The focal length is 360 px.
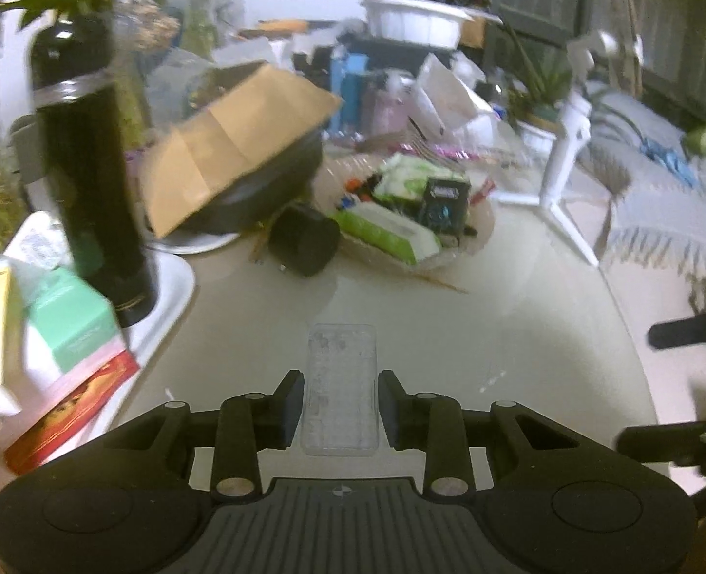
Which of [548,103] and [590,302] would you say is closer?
[590,302]

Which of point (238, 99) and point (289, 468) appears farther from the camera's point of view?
point (238, 99)

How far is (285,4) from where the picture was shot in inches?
38.73

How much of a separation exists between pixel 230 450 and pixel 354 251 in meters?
0.291

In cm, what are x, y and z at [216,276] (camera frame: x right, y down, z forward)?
(-12.8, -1.0, 32.2)

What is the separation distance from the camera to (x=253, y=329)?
27.9cm

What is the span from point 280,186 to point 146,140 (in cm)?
22.2

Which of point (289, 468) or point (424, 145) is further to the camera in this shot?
point (424, 145)

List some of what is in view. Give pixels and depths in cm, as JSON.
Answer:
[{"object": "pale table", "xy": [515, 313], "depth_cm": 32.2}, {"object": "little case", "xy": [341, 390], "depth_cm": 14.7}, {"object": "black cylinder", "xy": [303, 240], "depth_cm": 30.4}]

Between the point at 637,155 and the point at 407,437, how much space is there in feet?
5.756

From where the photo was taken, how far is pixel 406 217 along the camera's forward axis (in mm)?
396

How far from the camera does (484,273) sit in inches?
14.28

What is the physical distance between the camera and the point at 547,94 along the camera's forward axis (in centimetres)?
125.8

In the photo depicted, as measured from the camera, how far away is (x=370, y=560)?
4.2 cm

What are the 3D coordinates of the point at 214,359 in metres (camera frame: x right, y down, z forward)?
(-0.103, 0.054, 0.252)

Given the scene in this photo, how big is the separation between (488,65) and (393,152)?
873mm

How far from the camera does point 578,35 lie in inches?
51.29

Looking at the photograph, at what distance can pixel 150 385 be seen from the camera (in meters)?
0.226
